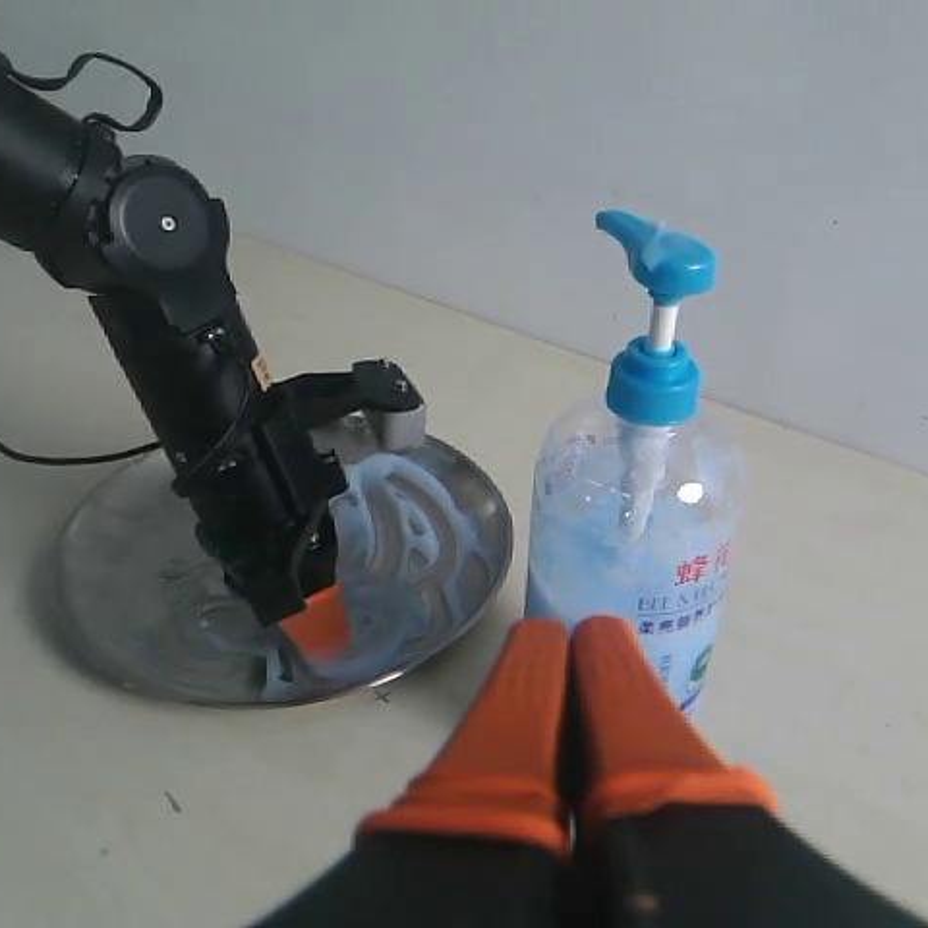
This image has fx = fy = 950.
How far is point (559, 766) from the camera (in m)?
0.093
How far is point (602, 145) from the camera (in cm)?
72.3
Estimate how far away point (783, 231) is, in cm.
67.8
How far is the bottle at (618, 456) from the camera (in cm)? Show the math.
Physical size ≈ 8.2 cm
Opposite edges: (544, 444), (740, 476)
Size in the image = √((740 - 544)² + (476 - 444)²) = 199 px
Depth = focal length × physical size / size in the image = 950 × 8.2 / 199 = 39.1 cm
